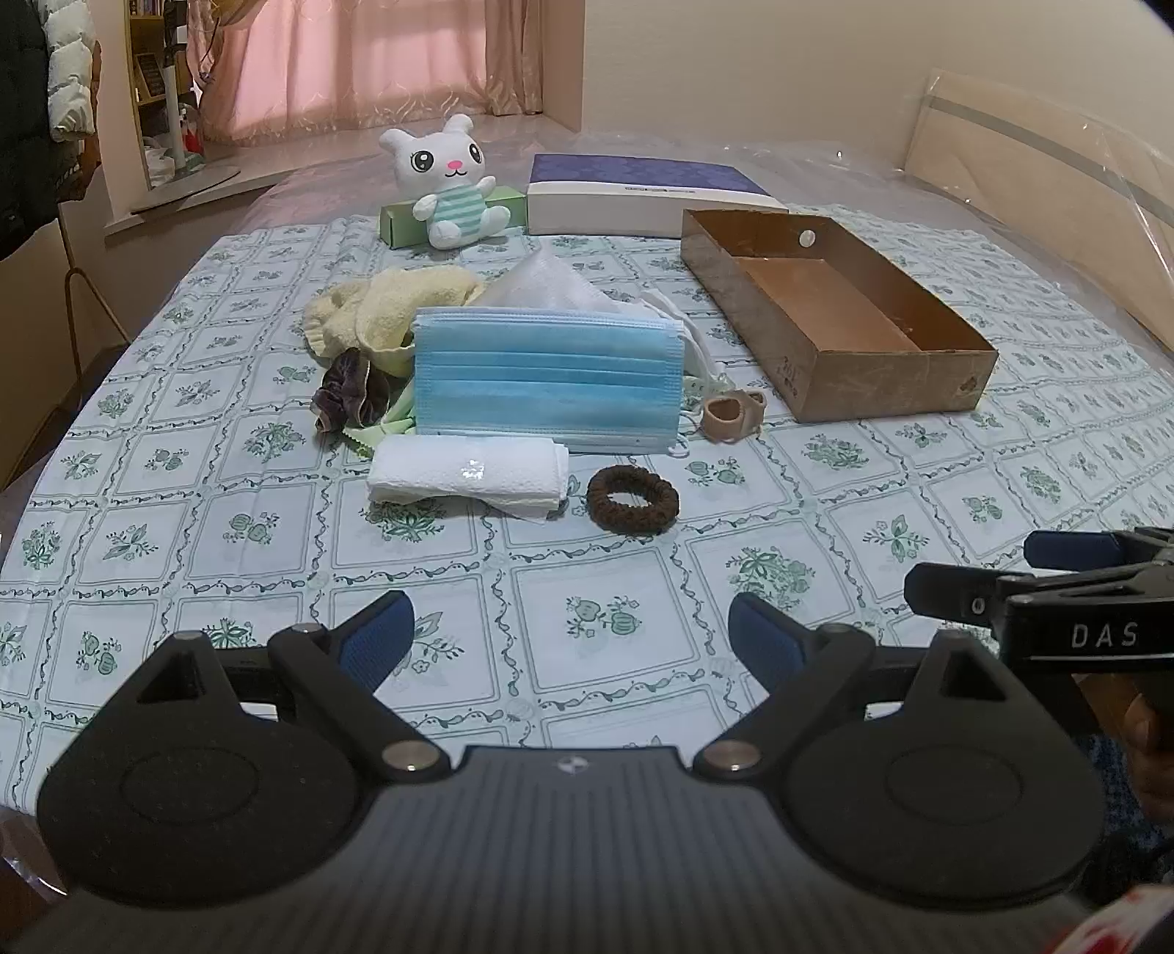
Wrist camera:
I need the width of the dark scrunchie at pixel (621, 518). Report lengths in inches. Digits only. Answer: 2
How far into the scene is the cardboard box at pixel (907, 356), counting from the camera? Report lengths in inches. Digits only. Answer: 14
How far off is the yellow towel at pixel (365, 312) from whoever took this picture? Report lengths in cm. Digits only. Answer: 35
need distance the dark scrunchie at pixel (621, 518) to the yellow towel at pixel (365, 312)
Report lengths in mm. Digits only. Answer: 223
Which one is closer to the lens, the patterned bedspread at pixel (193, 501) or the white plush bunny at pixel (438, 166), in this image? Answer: patterned bedspread
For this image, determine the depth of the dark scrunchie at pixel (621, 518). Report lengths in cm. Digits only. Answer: 31
